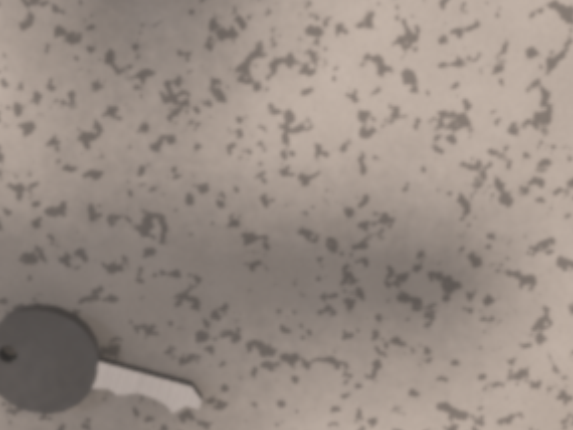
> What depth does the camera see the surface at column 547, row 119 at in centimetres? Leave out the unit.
15.8
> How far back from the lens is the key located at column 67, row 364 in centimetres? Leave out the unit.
16.1
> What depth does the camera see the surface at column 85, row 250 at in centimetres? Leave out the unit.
15.8
